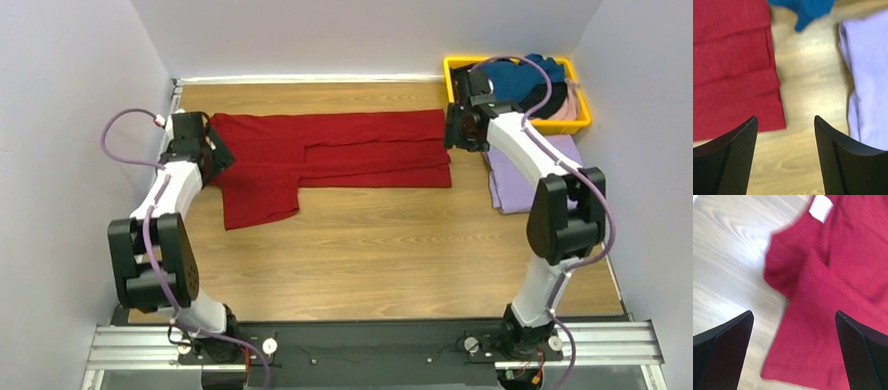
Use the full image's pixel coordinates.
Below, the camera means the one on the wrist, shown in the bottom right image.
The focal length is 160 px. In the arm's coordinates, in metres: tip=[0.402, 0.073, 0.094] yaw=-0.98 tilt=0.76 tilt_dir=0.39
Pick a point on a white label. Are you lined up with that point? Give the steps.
White label: pixel (820, 207)
Spot straight below the gripper: (785, 300)
Offset right in the image ≈ 0.045 m
Offset up in the image ≈ 0.121 m
Image right, in the arm's axes = (cos(yaw), sin(yaw)) = (cos(-0.98), sin(-0.98)) = (0.557, -0.830)
Image up, in the arm's axes = (-sin(yaw), cos(yaw)) = (0.830, 0.557)
Move = offset right · image right + offset up · image up = 0.045 · (0.557, -0.830) + 0.121 · (0.830, 0.557) = (0.125, 0.030) m
New position = tip + move = (0.402, 0.073) + (0.125, 0.030) = (0.527, 0.103) m
Distance to move = √(0.125² + 0.030²) = 0.129 m
Lined up (within 0.02 m)? 0.129 ≥ 0.02, so no
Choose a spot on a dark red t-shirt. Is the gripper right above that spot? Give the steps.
Dark red t-shirt: pixel (864, 264)
Spot straight below the gripper: (785, 300)
Offset right in the image ≈ 0.114 m
Offset up in the image ≈ 0.050 m
Image right, in the arm's axes = (cos(yaw), sin(yaw)) = (cos(-0.98), sin(-0.98)) = (0.557, -0.830)
Image up, in the arm's axes = (-sin(yaw), cos(yaw)) = (0.830, 0.557)
Move = offset right · image right + offset up · image up = 0.114 · (0.557, -0.830) + 0.050 · (0.830, 0.557) = (0.105, -0.067) m
New position = tip + move = (0.402, 0.073) + (0.105, -0.067) = (0.507, 0.006) m
Distance to move = √(0.105² + (-0.067)²) = 0.125 m
Lined up (within 0.02 m)? 0.125 ≥ 0.02, so no
